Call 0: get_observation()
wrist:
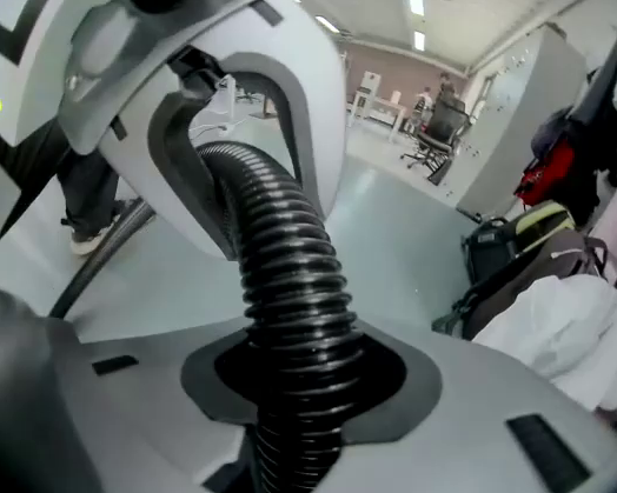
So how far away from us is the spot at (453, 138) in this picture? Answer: 188.6 cm
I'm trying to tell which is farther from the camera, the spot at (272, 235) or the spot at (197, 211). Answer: the spot at (197, 211)
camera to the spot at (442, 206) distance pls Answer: 88.4 cm
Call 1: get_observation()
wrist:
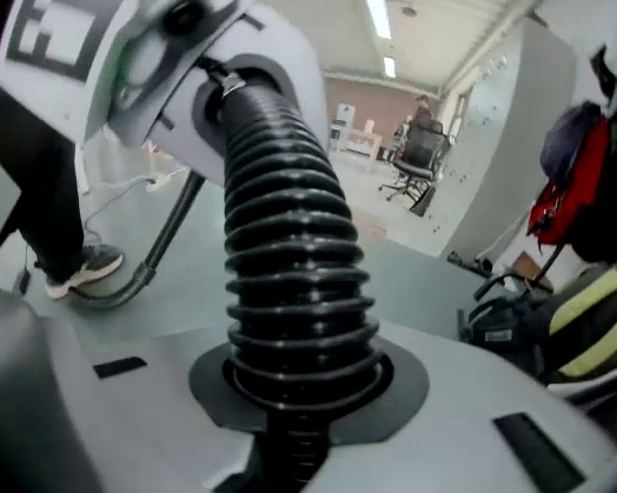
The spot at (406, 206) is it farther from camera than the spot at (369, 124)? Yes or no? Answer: no
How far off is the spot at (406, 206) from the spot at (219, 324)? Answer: 238.5 cm
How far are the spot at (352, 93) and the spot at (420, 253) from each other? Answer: 611.4 cm
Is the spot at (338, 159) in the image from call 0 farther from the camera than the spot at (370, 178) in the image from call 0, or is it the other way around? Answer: the spot at (370, 178) in the image from call 0
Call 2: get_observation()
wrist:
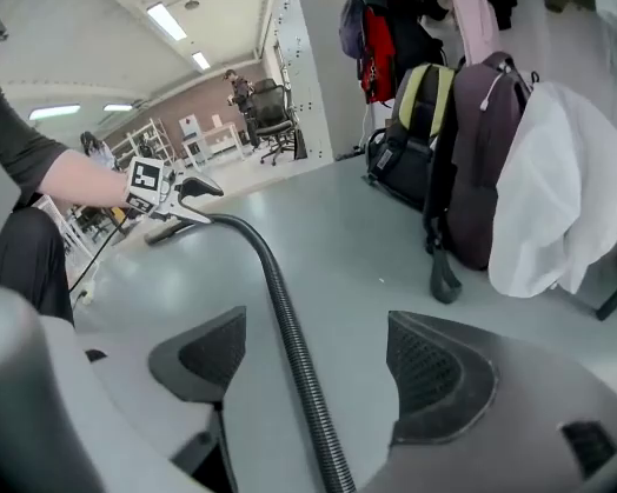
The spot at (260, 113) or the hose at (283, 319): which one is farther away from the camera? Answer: the spot at (260, 113)
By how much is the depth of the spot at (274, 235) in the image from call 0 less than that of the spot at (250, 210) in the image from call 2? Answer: 67.8 cm
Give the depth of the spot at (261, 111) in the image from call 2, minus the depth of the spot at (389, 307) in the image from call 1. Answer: 166.3 cm
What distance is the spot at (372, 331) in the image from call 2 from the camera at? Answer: 30.1 cm
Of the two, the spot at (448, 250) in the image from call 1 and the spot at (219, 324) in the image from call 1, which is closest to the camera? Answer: the spot at (219, 324) in the image from call 1
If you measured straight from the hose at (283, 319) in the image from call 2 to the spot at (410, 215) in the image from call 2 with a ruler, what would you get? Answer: 45.3 cm
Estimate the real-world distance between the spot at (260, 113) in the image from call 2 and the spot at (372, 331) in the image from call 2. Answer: 292.8 cm
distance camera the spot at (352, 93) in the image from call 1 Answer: 434.4 cm
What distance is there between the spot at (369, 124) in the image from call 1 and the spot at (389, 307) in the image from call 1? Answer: 372.7 cm
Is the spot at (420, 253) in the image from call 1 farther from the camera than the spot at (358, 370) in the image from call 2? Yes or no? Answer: yes
